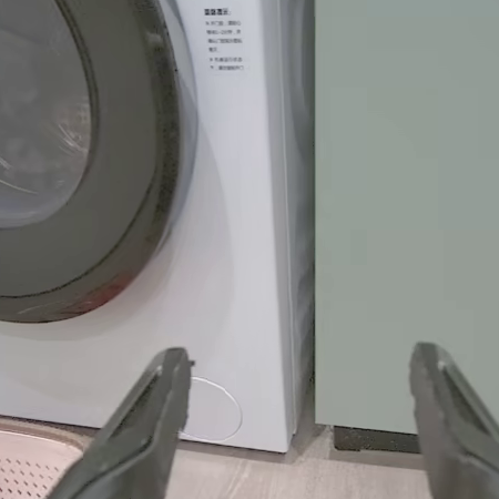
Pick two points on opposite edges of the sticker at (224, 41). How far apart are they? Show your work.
Actual size ≈ 4.8 cm
Opposite edges: (224, 8), (224, 71)
Size in pixels = 71 - 8 = 63 px
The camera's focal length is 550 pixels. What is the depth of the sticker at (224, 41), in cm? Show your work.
Distance = focal length · actual size / size in pixels = 550 · 4.8 / 63 = 41.9 cm
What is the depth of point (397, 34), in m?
0.424
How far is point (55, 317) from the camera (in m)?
0.592
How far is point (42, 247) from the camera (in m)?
0.562
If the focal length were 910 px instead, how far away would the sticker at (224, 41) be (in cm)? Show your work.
Distance = focal length · actual size / size in pixels = 910 · 4.8 / 63 = 69.3 cm
